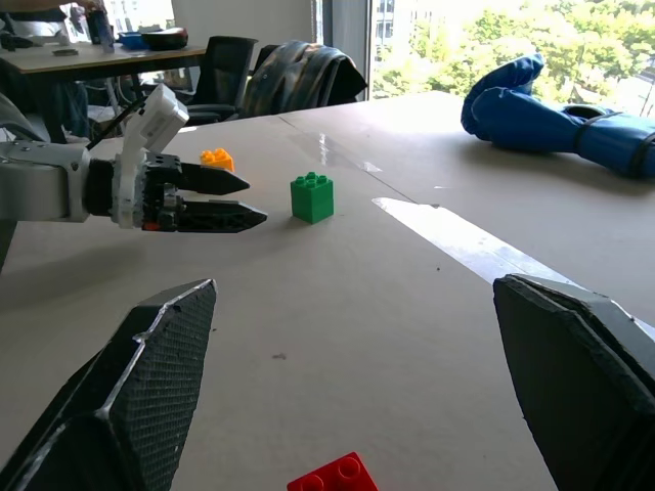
Q1. Could you estimate how far the point at x=146, y=268 is from the camera? Roughly is fine. Reply in plain English.
A1. The camera's distance to the point at x=146, y=268 comes out to 34 centimeters.

Q2. Out of the red cube at x=334, y=475 and the point at x=258, y=341, which is closer in? Reply in plain English.
A2. Between the red cube at x=334, y=475 and the point at x=258, y=341, the one that comes first in depth is the red cube at x=334, y=475.

Q3. how far the point at x=146, y=268 from the red cube at x=334, y=475
Roughly is fine. Reply in plain English.
A3. A string stretched from the point at x=146, y=268 to the red cube at x=334, y=475 would measure 25 centimeters.

Q4. How much distance separates the camera from the point at x=251, y=364? Roughly is fine. Reply in plain English.
A4. The camera is separated from the point at x=251, y=364 by 25 centimeters.

